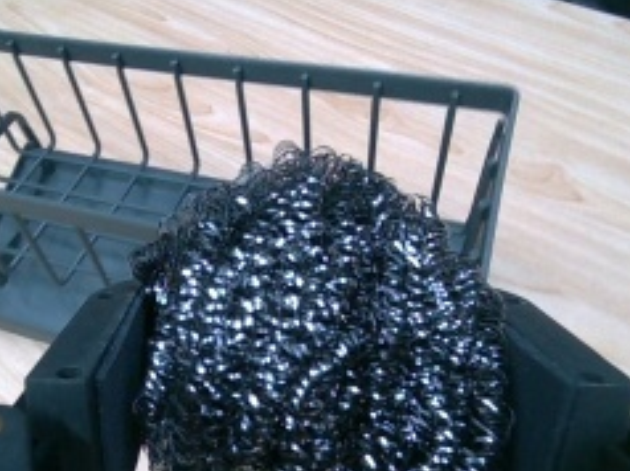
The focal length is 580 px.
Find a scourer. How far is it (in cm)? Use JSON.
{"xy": [324, 414], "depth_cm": 7.3}
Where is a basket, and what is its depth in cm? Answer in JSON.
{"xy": [99, 165], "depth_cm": 28.2}
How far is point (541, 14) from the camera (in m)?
0.395
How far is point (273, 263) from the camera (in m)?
0.080
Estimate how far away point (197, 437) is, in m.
0.076
